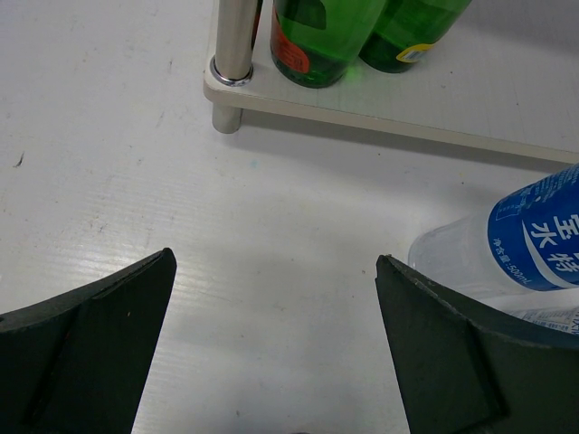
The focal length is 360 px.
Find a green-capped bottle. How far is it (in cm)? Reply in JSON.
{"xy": [318, 35], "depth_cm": 21.6}
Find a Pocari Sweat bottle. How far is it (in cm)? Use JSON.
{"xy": [516, 248], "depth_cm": 20.3}
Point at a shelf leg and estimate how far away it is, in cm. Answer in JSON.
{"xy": [238, 20], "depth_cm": 20.3}
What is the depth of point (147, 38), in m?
0.319
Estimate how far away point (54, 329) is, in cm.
7.4
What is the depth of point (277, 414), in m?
0.247
